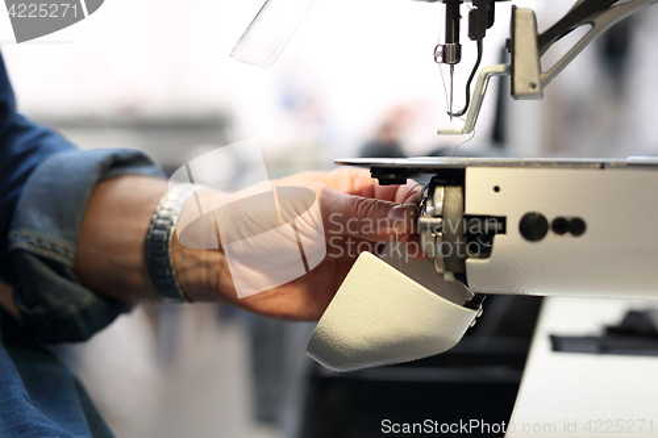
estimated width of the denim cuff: 11 cm
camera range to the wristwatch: 38 cm
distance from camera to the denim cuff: 37 cm
